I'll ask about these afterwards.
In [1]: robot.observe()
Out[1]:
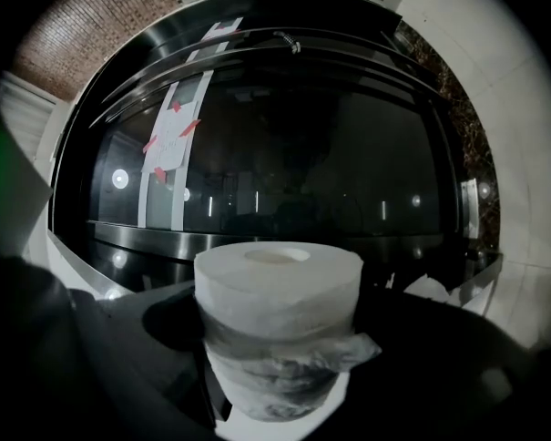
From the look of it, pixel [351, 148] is 35.5cm from the camera.
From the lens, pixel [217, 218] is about 39.7cm away.
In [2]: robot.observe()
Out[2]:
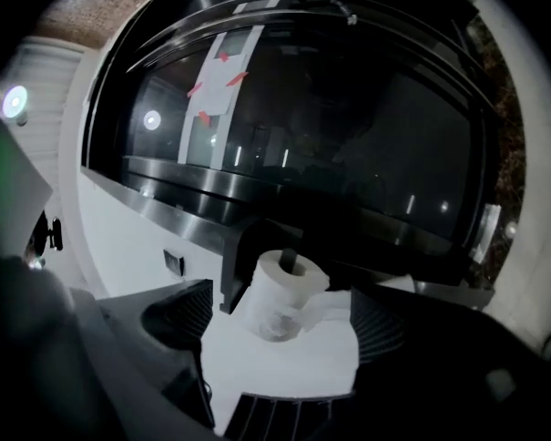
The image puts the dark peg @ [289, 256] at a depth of 19.4cm.
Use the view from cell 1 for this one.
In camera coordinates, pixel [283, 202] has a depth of 37.9cm.
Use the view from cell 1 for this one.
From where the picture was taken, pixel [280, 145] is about 37.6cm away.
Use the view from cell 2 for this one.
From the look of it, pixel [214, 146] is 46.9cm from the camera.
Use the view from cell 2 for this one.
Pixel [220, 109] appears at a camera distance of 42.4cm.
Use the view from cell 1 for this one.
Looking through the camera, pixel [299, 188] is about 37.4cm away.
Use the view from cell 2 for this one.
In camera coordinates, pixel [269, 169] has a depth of 44.4cm.
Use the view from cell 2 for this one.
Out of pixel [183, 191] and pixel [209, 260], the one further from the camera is pixel [183, 191].
